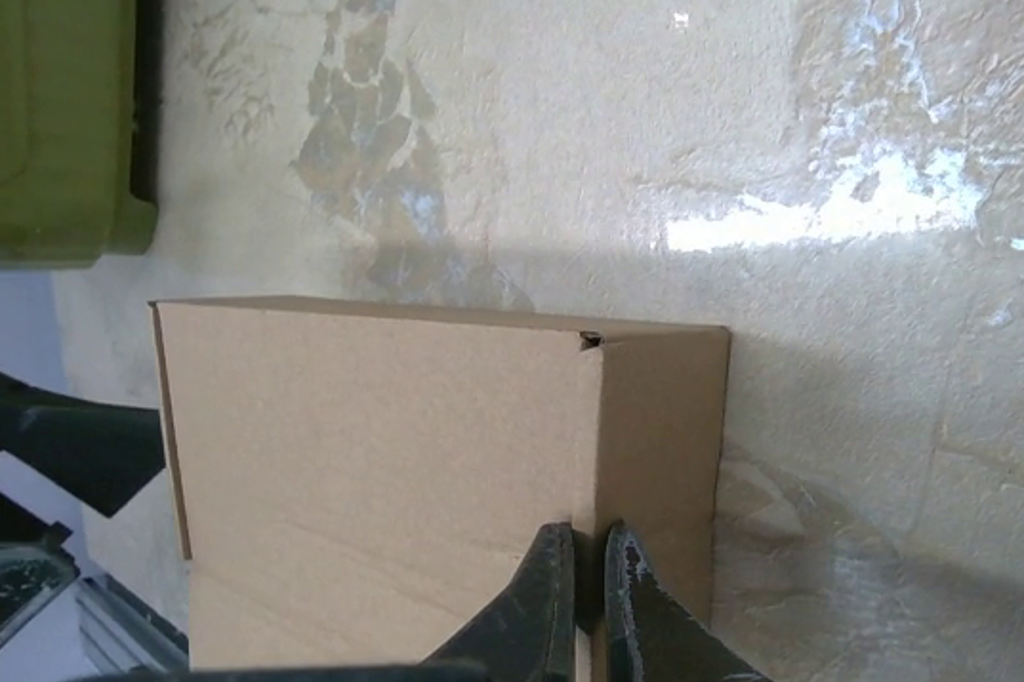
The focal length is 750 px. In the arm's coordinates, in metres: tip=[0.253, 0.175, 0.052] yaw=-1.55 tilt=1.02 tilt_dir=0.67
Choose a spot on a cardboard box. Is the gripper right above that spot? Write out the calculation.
Cardboard box: at (376, 456)
Spot straight below the gripper: (680, 518)
Error right in the image ≈ -0.058 m
Error up in the image ≈ 0.012 m
Image right, in the arm's axes = (cos(yaw), sin(yaw)) = (cos(-1.55), sin(-1.55)) = (0.021, -1.000)
Image up, in the arm's axes = (-sin(yaw), cos(yaw)) = (1.000, 0.021)
Move = error right · image right + error up · image up = -0.058 · (0.021, -1.000) + 0.012 · (1.000, 0.021) = (0.011, 0.058) m
Goal = tip + move = (0.253, 0.175) + (0.011, 0.058) = (0.264, 0.233) m
Distance to move = √(0.011² + 0.058²) = 0.059 m
Lined up (within 0.02 m)? 0.059 ≥ 0.02, so no
